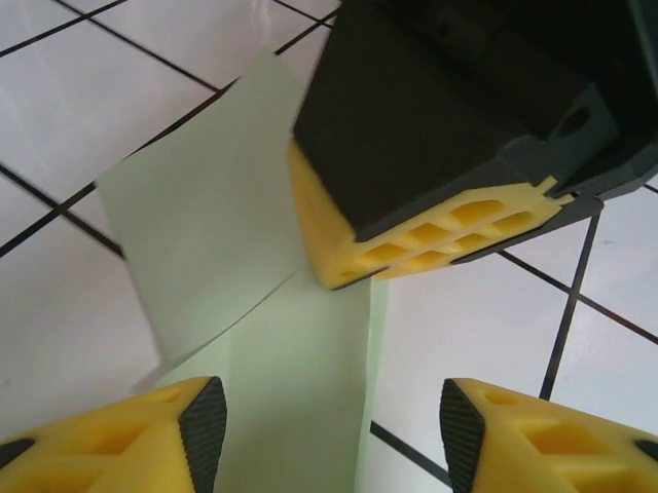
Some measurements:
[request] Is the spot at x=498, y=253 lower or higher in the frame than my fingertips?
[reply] Higher.
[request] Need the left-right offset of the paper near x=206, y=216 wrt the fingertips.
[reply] 0.054 metres left.
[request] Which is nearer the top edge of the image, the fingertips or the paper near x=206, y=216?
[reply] The paper near x=206, y=216.
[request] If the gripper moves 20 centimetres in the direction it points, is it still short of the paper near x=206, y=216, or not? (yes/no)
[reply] No.
